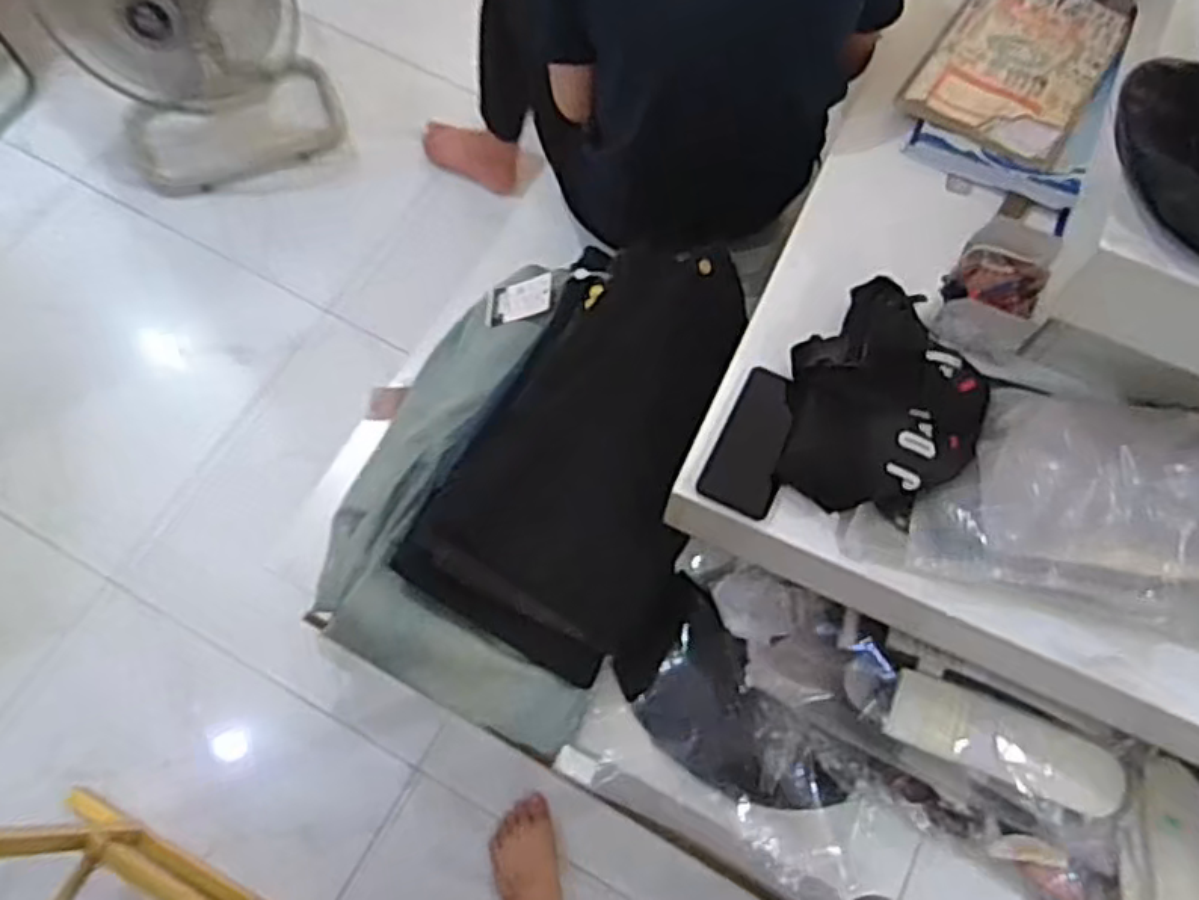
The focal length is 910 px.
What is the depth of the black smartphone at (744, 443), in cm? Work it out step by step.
Opposite edges: (789, 380), (728, 508)
True size across the line of sight ≈ 15.0 cm
Size in pixels = sqrt((789 - 728)^2 + (508 - 380)^2) = 142 px
Depth = focal length * true size / size in pixels = 910 * 15.0 / 142 = 96.1 cm
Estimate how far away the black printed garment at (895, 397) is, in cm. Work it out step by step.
Opposite edges: (887, 277), (887, 518)
True size across the line of sight ≈ 24.7 cm
Size in pixels = 518 - 277 = 241 px
Depth = focal length * true size / size in pixels = 910 * 24.7 / 241 = 93.3 cm
